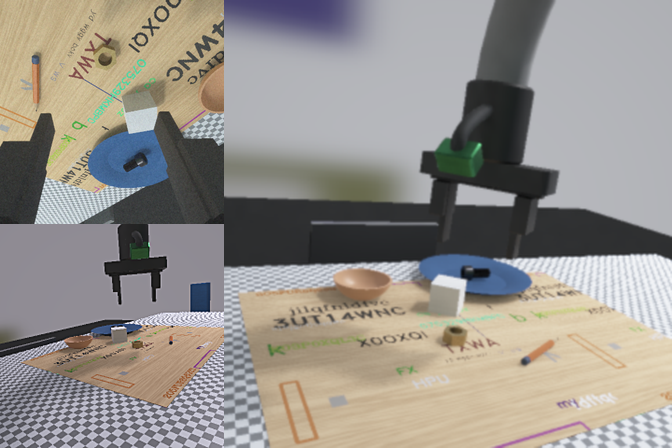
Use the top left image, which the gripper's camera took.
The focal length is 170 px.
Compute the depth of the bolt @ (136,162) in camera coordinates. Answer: Roughly 31.9 centimetres
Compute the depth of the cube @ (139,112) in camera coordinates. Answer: Roughly 21.9 centimetres
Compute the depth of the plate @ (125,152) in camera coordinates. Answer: Roughly 32.3 centimetres
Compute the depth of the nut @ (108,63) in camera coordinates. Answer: Roughly 20.6 centimetres
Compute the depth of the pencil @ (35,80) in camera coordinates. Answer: Roughly 20.9 centimetres
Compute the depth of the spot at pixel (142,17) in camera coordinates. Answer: Roughly 18.7 centimetres
